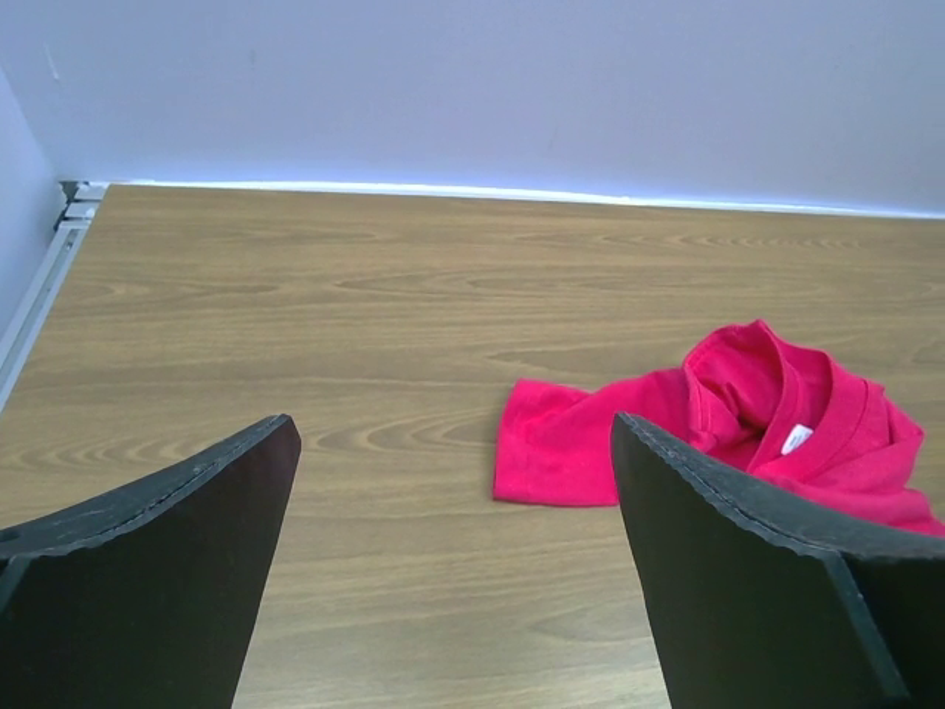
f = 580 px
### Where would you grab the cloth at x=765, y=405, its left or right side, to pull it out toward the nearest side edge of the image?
right

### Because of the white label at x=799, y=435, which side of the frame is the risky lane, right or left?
right

